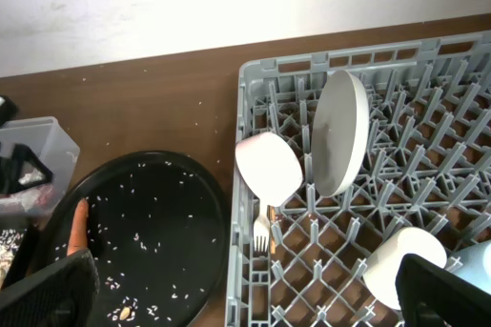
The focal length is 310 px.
<question>Please report the left/right offset of the white cup at 267,160 from the gripper.</question>
<answer>right 0.034 m</answer>
<question>Relative to my gripper, is the white fork at 260,223 on the left or the right?</question>
<answer>right</answer>
<question>Measured only along the gripper's pointing direction, how far away from the fingertips is the white cup at 267,160?</question>
<answer>about 0.330 m</answer>
